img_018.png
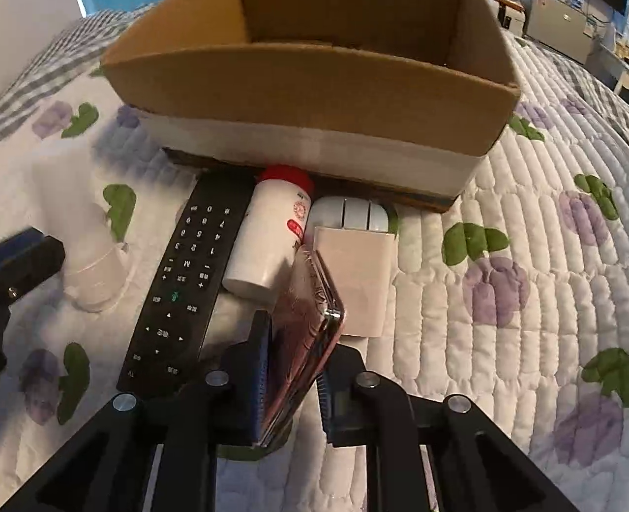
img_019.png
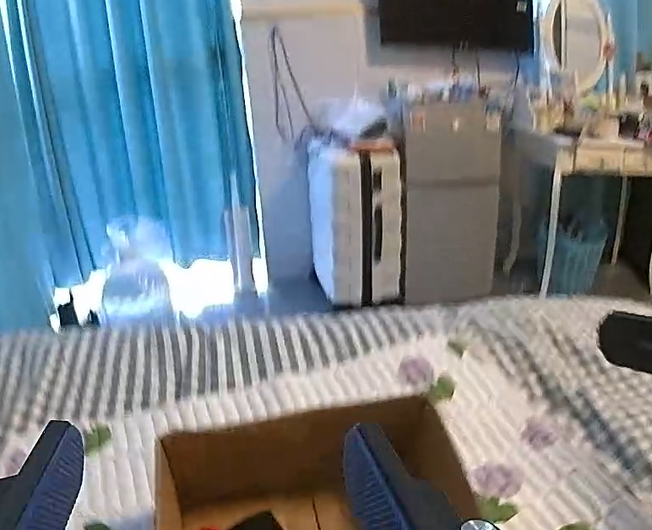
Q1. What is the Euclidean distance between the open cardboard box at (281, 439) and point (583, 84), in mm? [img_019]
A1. 2325 mm

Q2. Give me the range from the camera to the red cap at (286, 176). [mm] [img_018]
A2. 169 mm

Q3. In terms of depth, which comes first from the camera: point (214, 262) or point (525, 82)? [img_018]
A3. point (214, 262)

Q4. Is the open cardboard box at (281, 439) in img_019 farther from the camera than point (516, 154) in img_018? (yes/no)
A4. yes

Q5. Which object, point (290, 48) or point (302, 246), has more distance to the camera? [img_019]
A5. point (302, 246)

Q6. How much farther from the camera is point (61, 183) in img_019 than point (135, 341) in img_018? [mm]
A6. 1888 mm

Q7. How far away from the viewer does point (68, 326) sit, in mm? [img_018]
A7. 137 mm

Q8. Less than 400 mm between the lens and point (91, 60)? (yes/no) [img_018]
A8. yes

